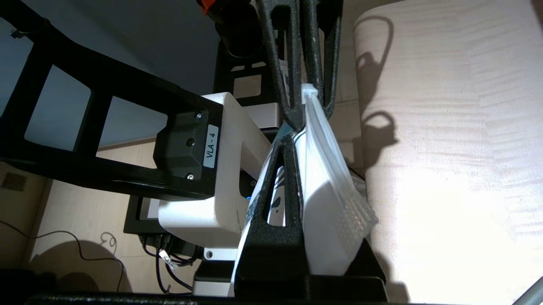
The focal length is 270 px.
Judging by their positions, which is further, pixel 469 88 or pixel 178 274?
pixel 178 274

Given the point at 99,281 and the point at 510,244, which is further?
the point at 99,281

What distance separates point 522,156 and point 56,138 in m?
1.83

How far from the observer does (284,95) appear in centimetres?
12.6

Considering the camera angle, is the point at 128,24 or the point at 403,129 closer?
the point at 403,129

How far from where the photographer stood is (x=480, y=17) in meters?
0.35

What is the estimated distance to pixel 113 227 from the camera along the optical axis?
55.23 inches

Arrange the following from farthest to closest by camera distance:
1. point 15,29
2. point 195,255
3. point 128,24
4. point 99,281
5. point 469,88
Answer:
point 99,281
point 128,24
point 195,255
point 469,88
point 15,29

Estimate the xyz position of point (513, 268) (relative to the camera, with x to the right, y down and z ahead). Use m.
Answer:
(0.225, 0.109, 0.249)

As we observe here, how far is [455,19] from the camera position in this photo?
357mm

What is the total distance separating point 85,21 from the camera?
2.530ft

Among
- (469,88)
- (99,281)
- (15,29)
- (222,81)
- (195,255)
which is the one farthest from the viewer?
(99,281)

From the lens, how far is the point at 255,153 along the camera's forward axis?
35.3 cm

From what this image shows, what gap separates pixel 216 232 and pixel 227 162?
6.8 cm

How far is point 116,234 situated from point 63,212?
488mm

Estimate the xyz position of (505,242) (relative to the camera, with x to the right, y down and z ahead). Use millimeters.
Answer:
(225, 88, 258)

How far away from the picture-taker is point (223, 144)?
257 millimetres

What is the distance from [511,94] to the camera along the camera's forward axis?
0.991ft

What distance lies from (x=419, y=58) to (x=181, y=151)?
0.32 metres

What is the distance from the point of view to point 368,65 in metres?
0.38

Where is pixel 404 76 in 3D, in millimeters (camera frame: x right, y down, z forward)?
(173, -97, 354)

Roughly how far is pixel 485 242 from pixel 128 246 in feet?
4.72

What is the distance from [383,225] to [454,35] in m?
0.26
